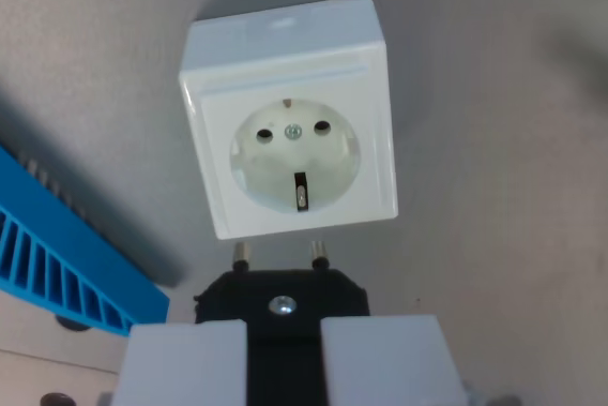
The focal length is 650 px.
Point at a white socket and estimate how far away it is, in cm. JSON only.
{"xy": [285, 86], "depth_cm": 18.6}
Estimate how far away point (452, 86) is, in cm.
24.0
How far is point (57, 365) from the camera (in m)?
0.311
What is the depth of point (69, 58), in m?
0.236
